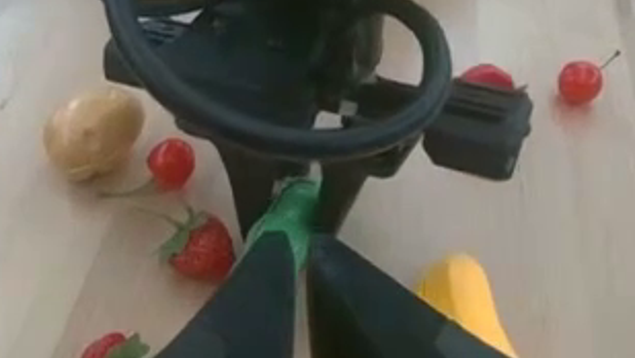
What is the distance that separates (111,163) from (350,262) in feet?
0.907

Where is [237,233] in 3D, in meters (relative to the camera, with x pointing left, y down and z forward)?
(0.041, 0.028, 0.338)

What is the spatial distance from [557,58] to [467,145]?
0.781 ft

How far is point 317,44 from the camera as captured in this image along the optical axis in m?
0.238

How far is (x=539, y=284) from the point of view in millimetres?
336

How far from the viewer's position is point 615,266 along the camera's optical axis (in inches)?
13.72

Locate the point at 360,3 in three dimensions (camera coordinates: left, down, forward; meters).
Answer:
(-0.015, -0.064, 0.247)

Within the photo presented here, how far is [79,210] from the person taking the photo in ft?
1.113

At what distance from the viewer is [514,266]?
1.124 feet

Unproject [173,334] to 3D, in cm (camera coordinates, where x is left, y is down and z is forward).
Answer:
(6.5, 7.0, 29.7)

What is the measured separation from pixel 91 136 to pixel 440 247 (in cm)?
18.7

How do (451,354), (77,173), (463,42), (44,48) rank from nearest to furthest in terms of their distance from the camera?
(451,354) → (77,173) → (44,48) → (463,42)

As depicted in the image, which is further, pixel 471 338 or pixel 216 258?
pixel 216 258

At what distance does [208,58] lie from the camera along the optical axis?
23.1cm

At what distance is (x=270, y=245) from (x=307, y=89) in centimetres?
13.3

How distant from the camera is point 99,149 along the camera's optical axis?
0.335 meters

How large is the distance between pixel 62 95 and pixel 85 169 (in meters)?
0.085

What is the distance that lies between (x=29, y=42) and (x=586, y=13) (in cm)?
39.5

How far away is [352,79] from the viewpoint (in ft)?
0.811

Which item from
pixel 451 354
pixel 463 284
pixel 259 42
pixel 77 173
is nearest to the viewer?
pixel 451 354

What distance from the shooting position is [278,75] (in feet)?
0.739

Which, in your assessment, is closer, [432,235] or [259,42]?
[259,42]

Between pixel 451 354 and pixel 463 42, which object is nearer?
pixel 451 354
